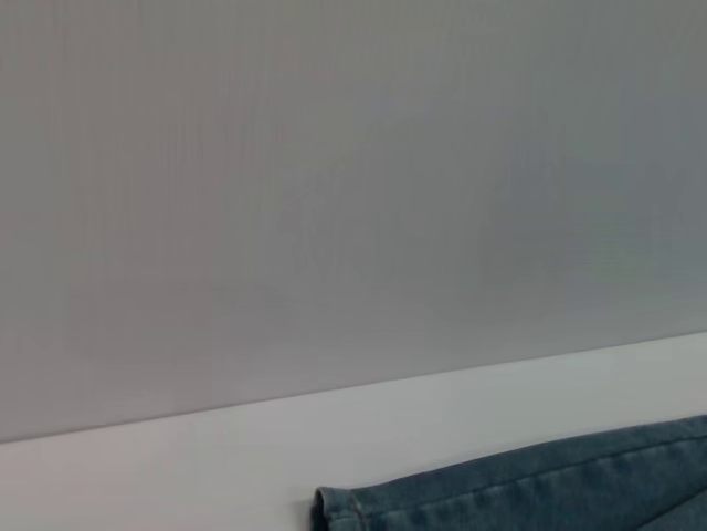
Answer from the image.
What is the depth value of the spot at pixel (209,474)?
33.3 centimetres

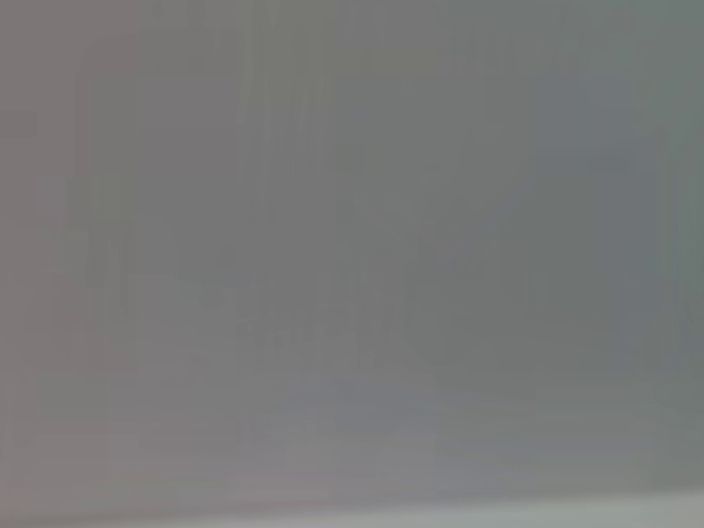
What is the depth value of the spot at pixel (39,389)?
34.0 centimetres

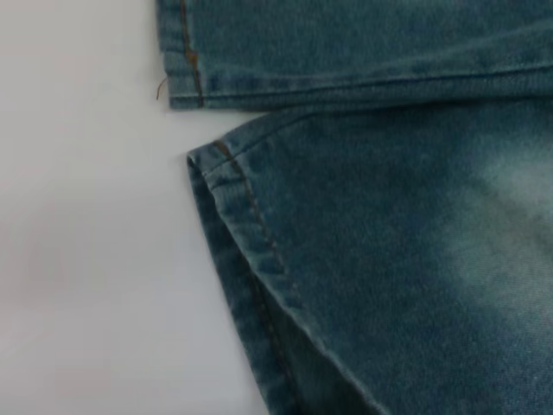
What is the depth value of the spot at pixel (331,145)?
24.9 centimetres

